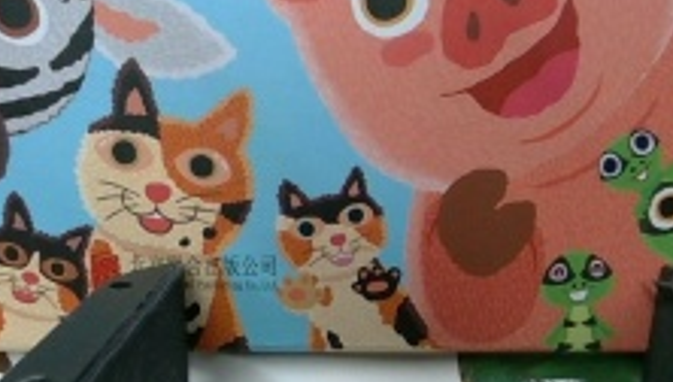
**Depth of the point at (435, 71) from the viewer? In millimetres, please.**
78 mm.

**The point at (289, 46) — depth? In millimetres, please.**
78 mm.

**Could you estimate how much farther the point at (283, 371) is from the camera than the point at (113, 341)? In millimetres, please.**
35 mm.

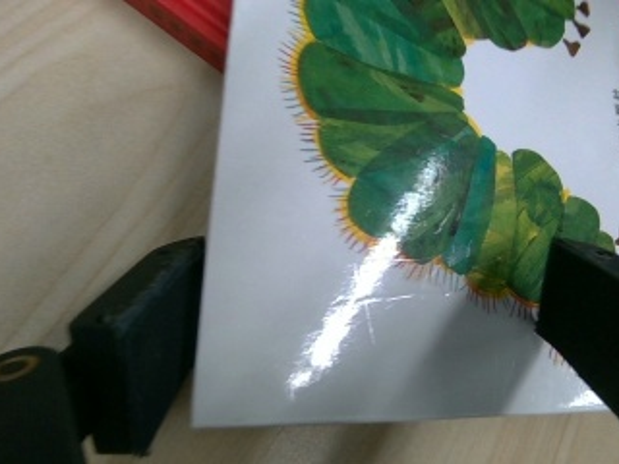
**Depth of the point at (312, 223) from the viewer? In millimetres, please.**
84 mm.

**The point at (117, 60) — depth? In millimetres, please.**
111 mm.

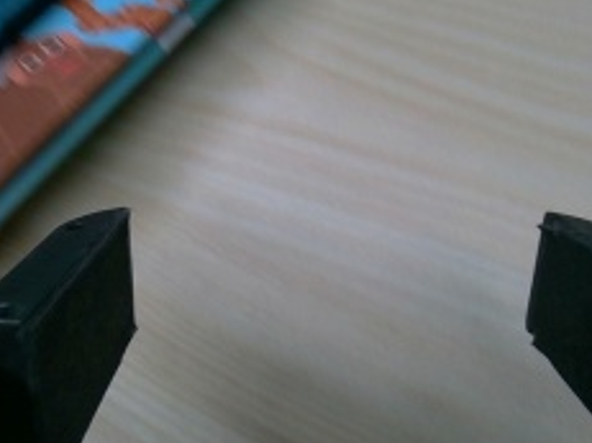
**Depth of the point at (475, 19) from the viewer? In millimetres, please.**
183 mm.

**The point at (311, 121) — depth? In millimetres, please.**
165 mm.

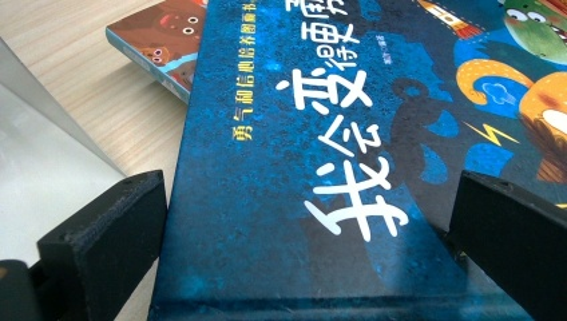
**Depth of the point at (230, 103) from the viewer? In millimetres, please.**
105 mm.

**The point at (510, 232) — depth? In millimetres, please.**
68 mm.

